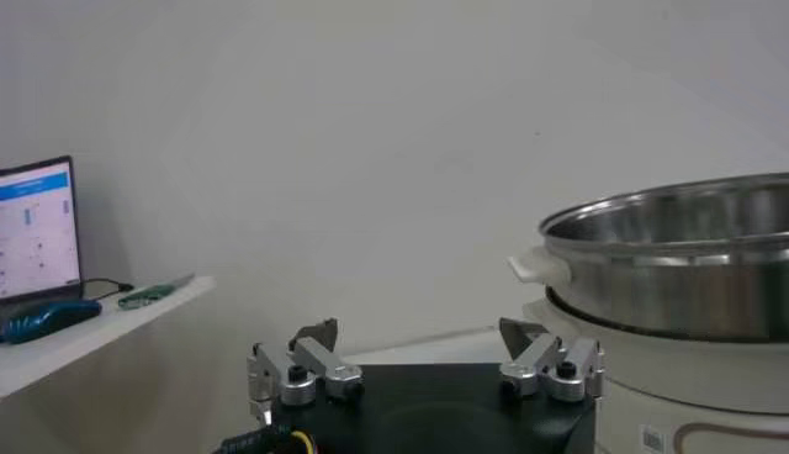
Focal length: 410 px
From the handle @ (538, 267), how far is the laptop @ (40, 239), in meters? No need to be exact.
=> 0.81 m
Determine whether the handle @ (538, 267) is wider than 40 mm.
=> Yes
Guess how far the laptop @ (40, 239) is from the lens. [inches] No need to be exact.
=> 27 in
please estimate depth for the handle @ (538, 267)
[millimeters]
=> 385 mm
